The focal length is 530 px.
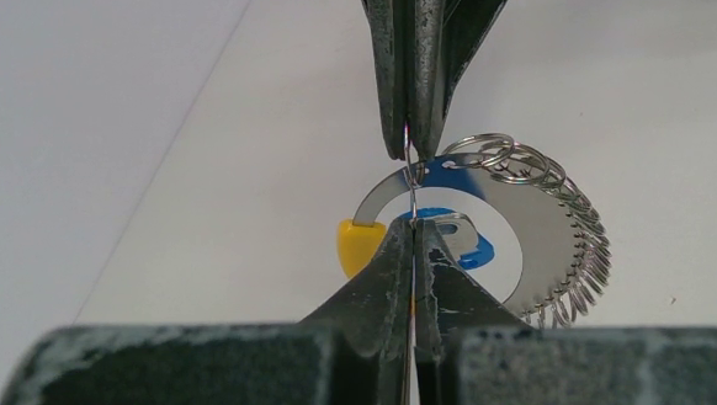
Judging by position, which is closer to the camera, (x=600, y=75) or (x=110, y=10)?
(x=600, y=75)

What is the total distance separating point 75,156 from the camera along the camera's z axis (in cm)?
66.3

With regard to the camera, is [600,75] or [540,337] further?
[600,75]

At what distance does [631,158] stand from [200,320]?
0.411 meters

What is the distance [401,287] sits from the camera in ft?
0.318

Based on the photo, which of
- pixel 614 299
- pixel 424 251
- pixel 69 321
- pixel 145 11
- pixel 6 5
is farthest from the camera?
pixel 145 11

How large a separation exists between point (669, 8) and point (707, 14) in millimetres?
30

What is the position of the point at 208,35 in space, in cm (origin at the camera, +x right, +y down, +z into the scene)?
(-21.7, -24.6, 79.5)

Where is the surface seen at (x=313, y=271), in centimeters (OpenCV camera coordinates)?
(-3.7, 5.9, 47.0)

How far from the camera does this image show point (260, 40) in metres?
0.754

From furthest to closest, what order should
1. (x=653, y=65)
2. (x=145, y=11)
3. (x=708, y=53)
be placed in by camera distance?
(x=145, y=11) > (x=653, y=65) > (x=708, y=53)

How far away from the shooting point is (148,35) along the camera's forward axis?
72.5 centimetres

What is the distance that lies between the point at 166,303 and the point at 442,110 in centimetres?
49.2

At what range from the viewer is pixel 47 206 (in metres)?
0.641

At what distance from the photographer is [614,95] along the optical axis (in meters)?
0.367

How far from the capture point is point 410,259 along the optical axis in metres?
0.114

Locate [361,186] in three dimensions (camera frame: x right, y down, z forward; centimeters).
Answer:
(0.4, -1.5, 48.5)

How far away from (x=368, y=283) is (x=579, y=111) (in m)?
0.334

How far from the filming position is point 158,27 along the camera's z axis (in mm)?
737

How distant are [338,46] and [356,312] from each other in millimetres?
580

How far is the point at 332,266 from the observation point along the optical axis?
459 mm

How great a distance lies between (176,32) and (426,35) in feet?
2.322
